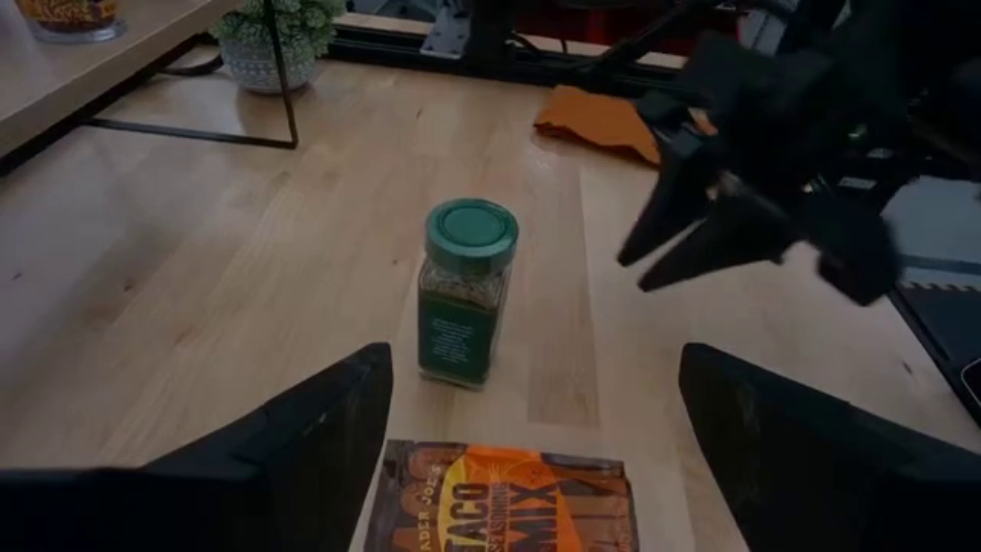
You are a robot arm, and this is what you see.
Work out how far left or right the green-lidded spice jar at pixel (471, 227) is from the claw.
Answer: left 2.1 cm
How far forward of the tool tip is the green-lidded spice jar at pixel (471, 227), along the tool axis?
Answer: ~12.9 cm
